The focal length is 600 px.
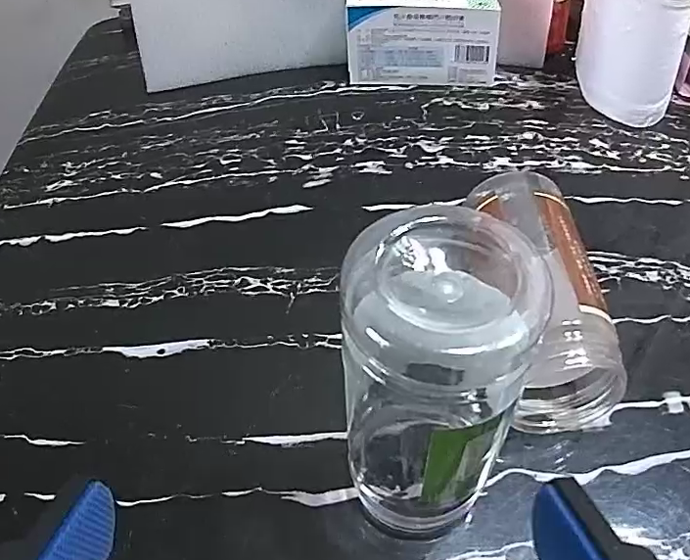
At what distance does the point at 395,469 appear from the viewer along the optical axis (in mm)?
193

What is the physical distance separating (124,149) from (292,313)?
8.68 inches

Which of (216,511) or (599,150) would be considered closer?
(216,511)

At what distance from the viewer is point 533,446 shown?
26.4cm

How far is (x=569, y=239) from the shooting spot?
0.892 ft

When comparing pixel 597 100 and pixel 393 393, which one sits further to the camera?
pixel 597 100

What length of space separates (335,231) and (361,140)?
9.8 cm

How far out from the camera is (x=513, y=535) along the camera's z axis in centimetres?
23.5

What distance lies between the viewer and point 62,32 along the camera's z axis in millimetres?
655

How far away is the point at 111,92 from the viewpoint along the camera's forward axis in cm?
50.7

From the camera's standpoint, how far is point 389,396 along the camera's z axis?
0.537 feet

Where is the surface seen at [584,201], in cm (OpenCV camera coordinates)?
(16.0, -5.4, 37.9)

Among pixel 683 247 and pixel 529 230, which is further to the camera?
pixel 683 247

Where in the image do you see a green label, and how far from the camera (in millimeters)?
[455, 464], 184 millimeters

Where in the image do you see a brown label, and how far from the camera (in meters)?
(573,256), 0.263 meters

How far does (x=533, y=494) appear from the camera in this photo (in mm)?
248

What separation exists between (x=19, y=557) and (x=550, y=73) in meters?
0.536

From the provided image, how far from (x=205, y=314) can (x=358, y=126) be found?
0.199 m

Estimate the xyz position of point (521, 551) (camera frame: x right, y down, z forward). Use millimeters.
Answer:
(76, 114, 230)

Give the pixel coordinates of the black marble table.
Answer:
(190,306)
